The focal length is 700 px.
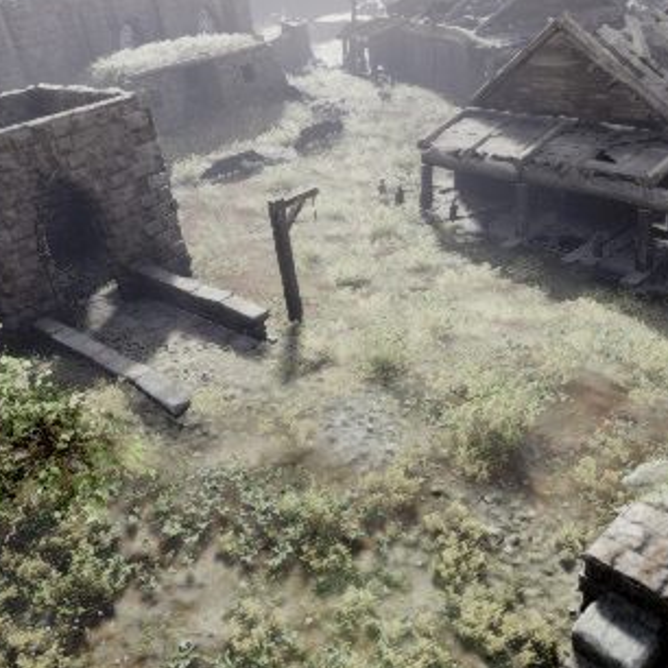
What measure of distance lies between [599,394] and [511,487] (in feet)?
11.1

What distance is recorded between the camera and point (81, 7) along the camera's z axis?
36419mm

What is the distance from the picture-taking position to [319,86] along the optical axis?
40.7 metres

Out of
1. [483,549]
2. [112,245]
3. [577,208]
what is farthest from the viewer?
[577,208]

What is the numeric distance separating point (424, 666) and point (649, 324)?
10.7m

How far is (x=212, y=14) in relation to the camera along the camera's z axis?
138ft

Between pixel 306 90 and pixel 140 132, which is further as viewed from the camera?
pixel 306 90

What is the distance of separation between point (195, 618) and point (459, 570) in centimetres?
408

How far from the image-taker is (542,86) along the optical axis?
22427 millimetres

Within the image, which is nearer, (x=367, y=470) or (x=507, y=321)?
(x=367, y=470)

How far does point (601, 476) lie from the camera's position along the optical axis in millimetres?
12936

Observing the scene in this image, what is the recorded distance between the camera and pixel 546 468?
43.0ft

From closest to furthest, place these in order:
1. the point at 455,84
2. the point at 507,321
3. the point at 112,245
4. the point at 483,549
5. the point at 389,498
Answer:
the point at 483,549 → the point at 389,498 → the point at 507,321 → the point at 112,245 → the point at 455,84

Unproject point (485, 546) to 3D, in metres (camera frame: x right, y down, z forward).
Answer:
(2.50, 3.46, 11.64)

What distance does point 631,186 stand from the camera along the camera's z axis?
18887 mm

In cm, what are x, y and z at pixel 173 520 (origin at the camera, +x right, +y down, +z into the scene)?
(-270, 313, 1213)

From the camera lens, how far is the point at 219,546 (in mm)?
11757

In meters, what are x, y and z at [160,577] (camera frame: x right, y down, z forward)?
(-2.71, 3.79, 11.30)

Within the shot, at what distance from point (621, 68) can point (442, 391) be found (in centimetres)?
1224

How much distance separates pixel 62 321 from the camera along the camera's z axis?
18.3m

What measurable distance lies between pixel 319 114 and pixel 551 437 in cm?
2482

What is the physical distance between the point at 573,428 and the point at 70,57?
111 ft

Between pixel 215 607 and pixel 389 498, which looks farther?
pixel 389 498
